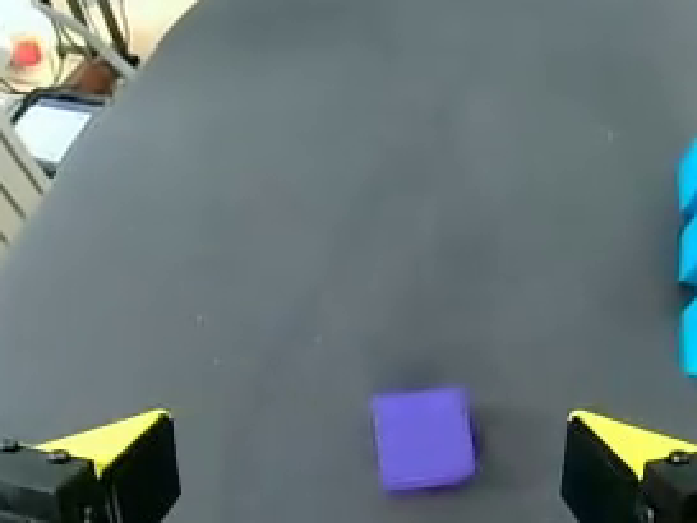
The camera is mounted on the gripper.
Input: How wide do my fingers need to spread to hold the purple cube? No need to be exact.
Output: 0.03 m
